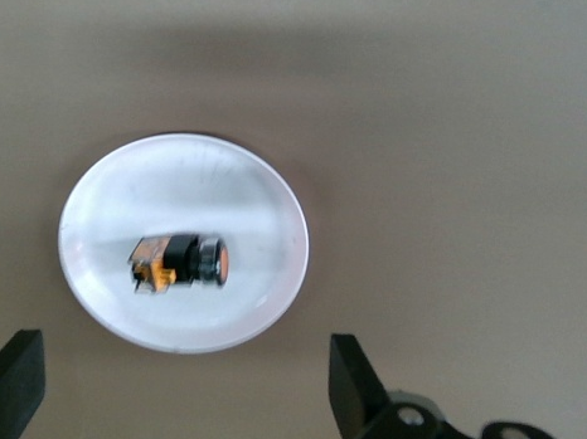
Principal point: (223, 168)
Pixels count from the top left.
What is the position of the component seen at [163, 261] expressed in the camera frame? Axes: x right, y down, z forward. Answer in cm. (-4.3, 6.6, 34.8)
